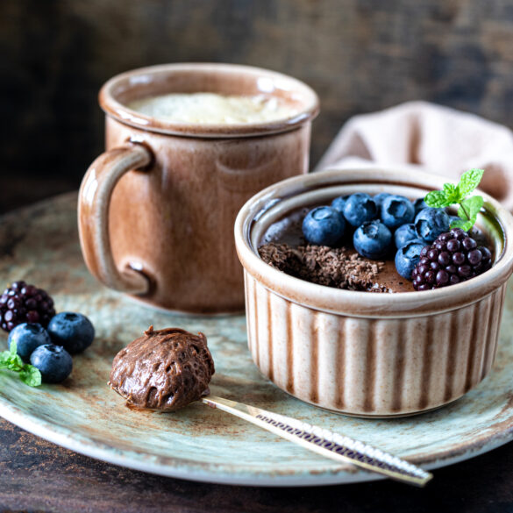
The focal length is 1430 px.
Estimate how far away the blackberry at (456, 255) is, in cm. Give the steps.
Edge pixels: (412, 282), (489, 249)
Actual size ≈ 2.8 cm
Apparent size = √((489 - 412)² + (282 - 249)²) = 84 px
Depth = focal length · actual size / apparent size = 1430 · 2.8 / 84 = 47.7 cm
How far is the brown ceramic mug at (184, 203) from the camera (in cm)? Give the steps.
Edge pixels: (198, 63), (198, 312)
Actual size ≈ 9.4 cm
Apparent size = 312 - 63 = 249 px
Depth = focal length · actual size / apparent size = 1430 · 9.4 / 249 = 54.0 cm
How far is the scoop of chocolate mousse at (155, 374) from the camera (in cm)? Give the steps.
Edge pixels: (109, 373), (214, 372)
Actual size ≈ 3.6 cm
Apparent size = √((214 - 109)² + (373 - 372)²) = 105 px
Depth = focal length · actual size / apparent size = 1430 · 3.6 / 105 = 49.0 cm
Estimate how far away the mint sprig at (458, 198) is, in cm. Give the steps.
Edge pixels: (468, 170), (467, 231)
Actual size ≈ 2.1 cm
Apparent size = √((468 - 467)² + (231 - 170)²) = 61 px
Depth = focal length · actual size / apparent size = 1430 · 2.1 / 61 = 49.2 cm
